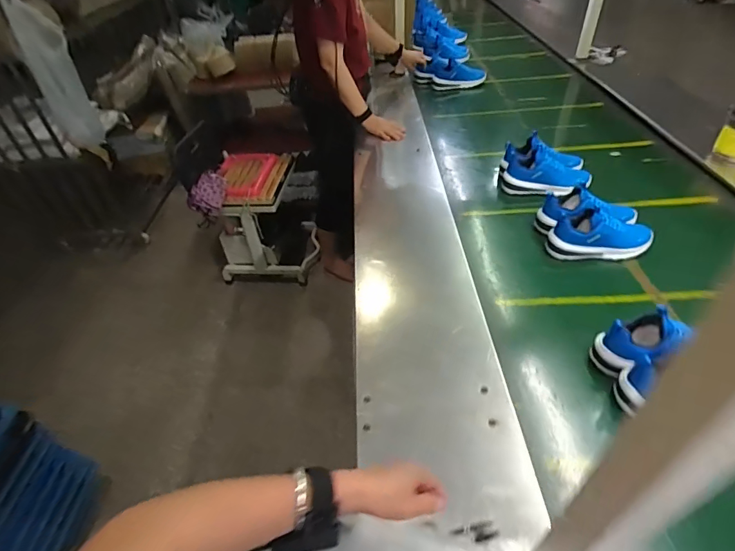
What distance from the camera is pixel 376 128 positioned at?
4.678 ft

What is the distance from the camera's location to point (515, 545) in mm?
507

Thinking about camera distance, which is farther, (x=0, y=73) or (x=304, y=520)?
(x=0, y=73)

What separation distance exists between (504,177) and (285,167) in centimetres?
95.7

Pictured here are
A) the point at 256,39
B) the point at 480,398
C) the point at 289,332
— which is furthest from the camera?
the point at 256,39

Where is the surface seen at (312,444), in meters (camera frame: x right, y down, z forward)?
(-0.188, 0.572, 1.406)

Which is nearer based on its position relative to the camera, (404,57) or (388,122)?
(388,122)

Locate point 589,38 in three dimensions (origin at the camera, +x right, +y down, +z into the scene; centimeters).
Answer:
(92.7, -99.4, 176.2)

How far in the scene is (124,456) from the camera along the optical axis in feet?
4.048

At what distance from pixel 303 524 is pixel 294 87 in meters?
1.465

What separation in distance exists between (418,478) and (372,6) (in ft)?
5.789

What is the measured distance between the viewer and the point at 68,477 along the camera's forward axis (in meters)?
1.068

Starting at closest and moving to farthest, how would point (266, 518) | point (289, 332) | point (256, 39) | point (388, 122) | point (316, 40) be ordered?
point (266, 518) → point (316, 40) → point (388, 122) → point (289, 332) → point (256, 39)

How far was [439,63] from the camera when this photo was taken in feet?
5.833

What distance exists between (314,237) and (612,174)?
125.0 cm

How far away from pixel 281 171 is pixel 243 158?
173 millimetres

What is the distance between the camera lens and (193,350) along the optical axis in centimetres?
176.9

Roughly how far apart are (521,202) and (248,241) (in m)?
1.068

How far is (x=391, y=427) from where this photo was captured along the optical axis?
27.64 inches

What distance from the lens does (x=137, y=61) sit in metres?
2.164

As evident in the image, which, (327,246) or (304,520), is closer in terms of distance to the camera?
(304,520)

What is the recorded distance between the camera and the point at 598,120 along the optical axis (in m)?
1.974

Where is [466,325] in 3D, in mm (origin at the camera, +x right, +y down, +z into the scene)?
(197, 101, 841)
